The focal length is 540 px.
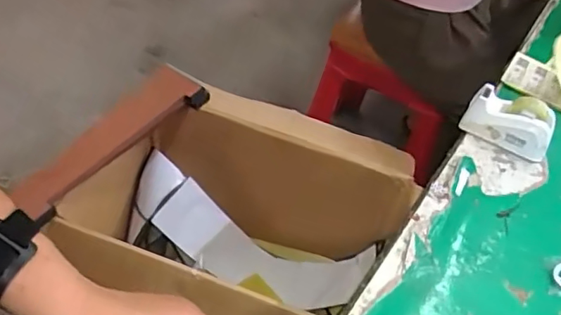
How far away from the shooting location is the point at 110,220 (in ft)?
2.818

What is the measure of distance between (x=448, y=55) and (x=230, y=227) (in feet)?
1.786

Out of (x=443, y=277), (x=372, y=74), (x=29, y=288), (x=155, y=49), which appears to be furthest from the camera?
(x=155, y=49)

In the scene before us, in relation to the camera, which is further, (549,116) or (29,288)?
(549,116)

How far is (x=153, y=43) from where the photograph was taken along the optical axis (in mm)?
1845

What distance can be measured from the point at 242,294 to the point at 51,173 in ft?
1.039

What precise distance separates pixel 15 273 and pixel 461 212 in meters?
0.511

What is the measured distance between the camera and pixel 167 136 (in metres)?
0.923

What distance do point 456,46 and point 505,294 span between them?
1.934 feet

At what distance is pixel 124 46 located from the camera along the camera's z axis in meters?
1.842

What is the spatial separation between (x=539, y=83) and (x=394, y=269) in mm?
461

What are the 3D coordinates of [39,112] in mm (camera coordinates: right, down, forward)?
(-771, -145, 1734)

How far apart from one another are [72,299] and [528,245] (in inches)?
20.65

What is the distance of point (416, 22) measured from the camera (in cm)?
106.1

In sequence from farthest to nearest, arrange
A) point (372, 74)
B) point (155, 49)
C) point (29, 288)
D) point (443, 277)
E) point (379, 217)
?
point (155, 49) → point (372, 74) → point (379, 217) → point (443, 277) → point (29, 288)

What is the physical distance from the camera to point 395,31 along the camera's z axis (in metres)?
1.104

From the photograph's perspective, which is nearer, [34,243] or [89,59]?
[34,243]

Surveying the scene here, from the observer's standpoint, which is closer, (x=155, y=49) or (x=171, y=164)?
(x=171, y=164)

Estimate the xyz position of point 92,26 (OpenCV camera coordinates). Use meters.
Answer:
(-0.655, -0.457, 1.884)

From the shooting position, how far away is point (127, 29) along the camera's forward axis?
1876 millimetres

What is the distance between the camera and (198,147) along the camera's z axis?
91.6 cm

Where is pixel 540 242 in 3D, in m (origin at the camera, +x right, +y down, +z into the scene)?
(0.314, 0.102, 0.652)

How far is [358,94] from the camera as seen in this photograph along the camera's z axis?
5.518 feet
